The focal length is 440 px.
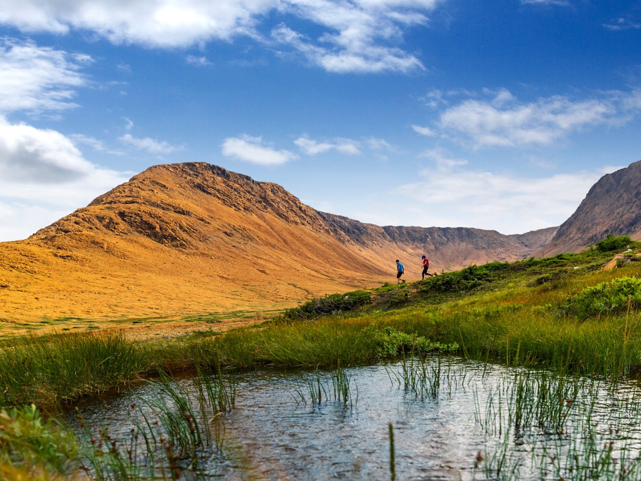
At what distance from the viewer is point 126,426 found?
569 centimetres

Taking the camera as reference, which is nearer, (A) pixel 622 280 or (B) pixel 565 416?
(B) pixel 565 416

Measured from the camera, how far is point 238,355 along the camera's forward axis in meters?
9.91

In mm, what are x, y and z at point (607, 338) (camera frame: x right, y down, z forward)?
(4839, 1655, 7087)

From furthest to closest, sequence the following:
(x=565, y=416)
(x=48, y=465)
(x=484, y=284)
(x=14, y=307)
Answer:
(x=14, y=307)
(x=484, y=284)
(x=565, y=416)
(x=48, y=465)

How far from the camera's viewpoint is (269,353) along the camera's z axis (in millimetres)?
9892

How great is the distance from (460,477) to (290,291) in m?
63.4

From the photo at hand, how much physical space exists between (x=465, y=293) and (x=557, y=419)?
1695cm

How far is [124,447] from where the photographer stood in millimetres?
4794

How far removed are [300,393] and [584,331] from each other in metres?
5.30

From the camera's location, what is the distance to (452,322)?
37.6ft

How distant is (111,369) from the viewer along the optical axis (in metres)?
8.11

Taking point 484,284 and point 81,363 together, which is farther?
point 484,284

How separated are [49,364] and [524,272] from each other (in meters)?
21.4

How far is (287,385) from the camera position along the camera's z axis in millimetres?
7579

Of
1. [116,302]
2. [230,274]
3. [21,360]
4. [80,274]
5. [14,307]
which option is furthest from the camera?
[230,274]

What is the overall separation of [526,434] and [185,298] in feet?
152

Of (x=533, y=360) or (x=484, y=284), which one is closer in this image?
(x=533, y=360)

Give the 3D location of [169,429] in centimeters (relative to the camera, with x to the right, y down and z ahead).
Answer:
(-159, 202, 485)

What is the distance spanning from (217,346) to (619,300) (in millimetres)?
9094

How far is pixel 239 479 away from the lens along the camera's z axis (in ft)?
13.2

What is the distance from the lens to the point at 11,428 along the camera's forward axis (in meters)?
3.46

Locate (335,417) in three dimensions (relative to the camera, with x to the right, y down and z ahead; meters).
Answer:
(0.20, 2.24, 5.58)
